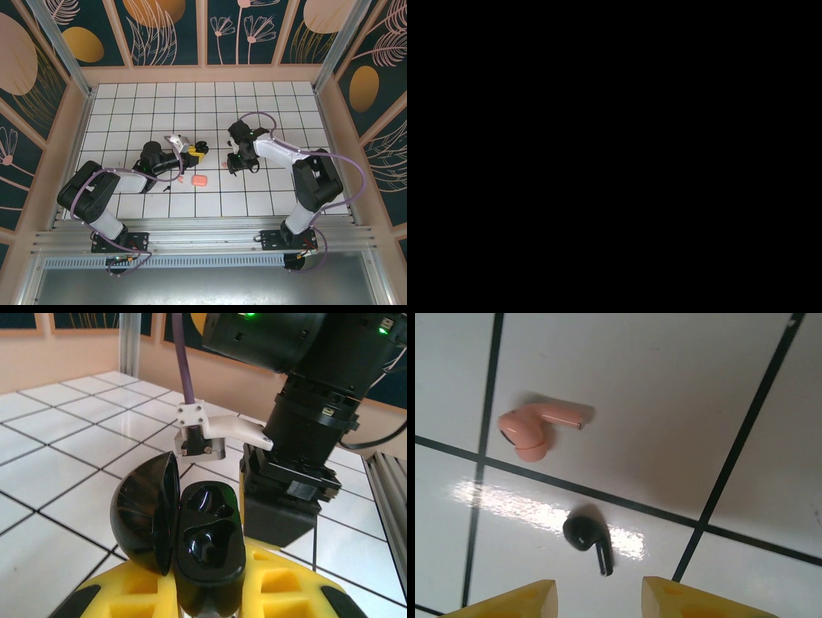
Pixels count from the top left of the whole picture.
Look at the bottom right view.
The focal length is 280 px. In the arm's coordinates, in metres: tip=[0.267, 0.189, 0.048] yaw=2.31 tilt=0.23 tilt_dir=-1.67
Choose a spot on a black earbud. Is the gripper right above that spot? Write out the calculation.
Black earbud: pixel (590, 537)
Spot straight below the gripper: (610, 541)
Error right in the picture ≈ -0.007 m
Error up in the picture ≈ 0.005 m
Picture right, in the arm's axes = (cos(yaw), sin(yaw)) = (cos(2.31), sin(2.31)) = (-0.674, 0.739)
Picture up, in the arm's axes = (-sin(yaw), cos(yaw)) = (-0.739, -0.674)
Move = error right × picture right + error up × picture up = -0.007 × (-0.674, 0.739) + 0.005 × (-0.739, -0.674) = (0.001, -0.009) m
New position = tip + move = (0.267, 0.189) + (0.001, -0.009) = (0.268, 0.180) m
Length of the move = √(0.001² + (-0.009)²) = 0.009 m
Lined up (within 0.02 m)? 0.009 < 0.02, so yes
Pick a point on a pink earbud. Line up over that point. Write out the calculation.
Pink earbud: pixel (535, 431)
Spot straight below the gripper: (610, 541)
Error right in the picture ≈ -0.027 m
Error up in the picture ≈ 0.050 m
Picture right, in the arm's axes = (cos(yaw), sin(yaw)) = (cos(2.31), sin(2.31)) = (-0.674, 0.739)
Picture up, in the arm's axes = (-sin(yaw), cos(yaw)) = (-0.739, -0.674)
Move = error right × picture right + error up × picture up = -0.027 × (-0.674, 0.739) + 0.050 × (-0.739, -0.674) = (-0.019, -0.054) m
New position = tip + move = (0.267, 0.189) + (-0.019, -0.054) = (0.248, 0.135) m
Length of the move = √((-0.019)² + (-0.054)²) = 0.057 m
Already lined up (within 0.02 m)? 0.057 ≥ 0.02, so no
